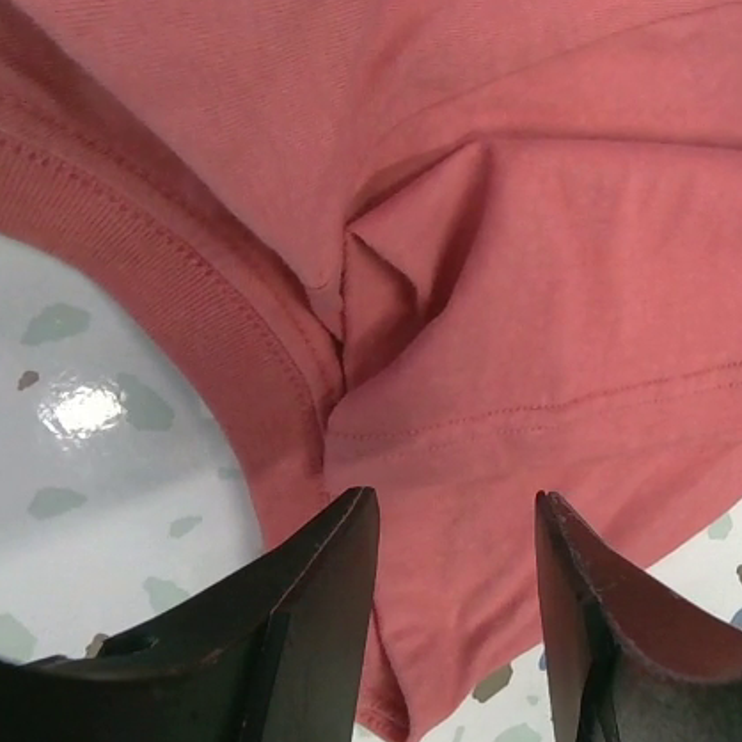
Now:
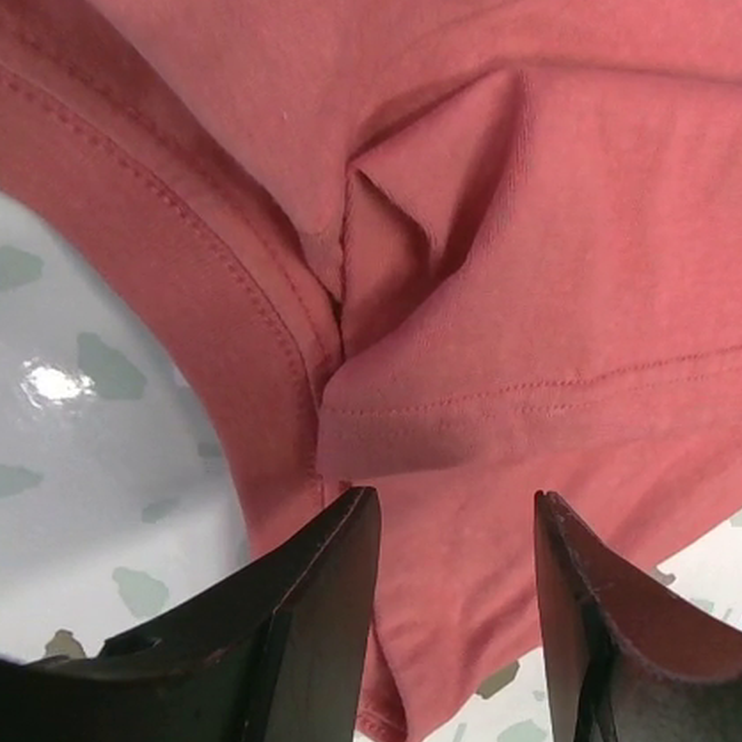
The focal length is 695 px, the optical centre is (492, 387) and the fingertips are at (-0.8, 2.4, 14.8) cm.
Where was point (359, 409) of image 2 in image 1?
[360, 434]
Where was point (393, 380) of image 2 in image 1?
[388, 408]
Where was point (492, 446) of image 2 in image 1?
[478, 464]
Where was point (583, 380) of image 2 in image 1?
[556, 405]
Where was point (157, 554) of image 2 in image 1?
[182, 565]
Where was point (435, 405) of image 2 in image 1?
[426, 429]
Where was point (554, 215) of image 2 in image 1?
[524, 263]
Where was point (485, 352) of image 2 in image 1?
[467, 382]
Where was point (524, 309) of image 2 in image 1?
[501, 344]
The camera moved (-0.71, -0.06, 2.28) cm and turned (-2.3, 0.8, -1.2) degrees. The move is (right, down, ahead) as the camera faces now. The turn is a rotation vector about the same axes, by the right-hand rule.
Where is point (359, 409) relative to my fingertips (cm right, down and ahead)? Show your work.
Match in image 1: (360, 434)
Lens distortion: small, but there's too little parallax to triangulate reliably
Depth ≈ 14.8 cm
Right of the camera = (x − centre x) × depth ÷ focal length = (359 − 492) × 14.8 ÷ 695 = -2.8 cm
Down from the camera = (y − centre y) × depth ÷ focal length = (409 − 387) × 14.8 ÷ 695 = 0.5 cm
From the fingertips = (right, down, depth) − fingertips = (-2.8, 0.5, 14.8) − (-0.8, 2.4, 14.8) = (-2.0, -1.9, 0.0) cm
If I closed now, would that point be between the fingertips? maybe
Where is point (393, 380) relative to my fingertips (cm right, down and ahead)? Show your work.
Match in image 1: (388, 408)
Lens distortion: small
Corrected for the turn = (388, 408) rotated by (2.3, -0.8, 1.2) degrees = (378, 378)
Shift in x = 378 − 393 = -15 px
Pixels from centre = 378 − 492 = -114 px
Depth = (focal length × move right − pixels from centre × move ahead) ÷ shift = (695 × (-0.71) − (-114) × 2.28) ÷ (-15) = (-493.45 − (-259.92)) ÷ (-15) = -233.53 ÷ (-15) = 15.6 cm
Right of the camera = (x − centre x) × depth ÷ focal length = (393 − 492) × 15.6 ÷ 695 = -2.2 cm
Down from the camera = (y − centre y) × depth ÷ focal length = (380 − 387) × 15.6 ÷ 695 = -0.2 cm
From the fingertips = (right, down, depth) − fingertips = (-2.2, -0.2, 15.6) − (-0.8, 2.4, 14.8) = (-1.4, -2.6, 0.8) cm
If I closed now, would that point be between the fingertips? no
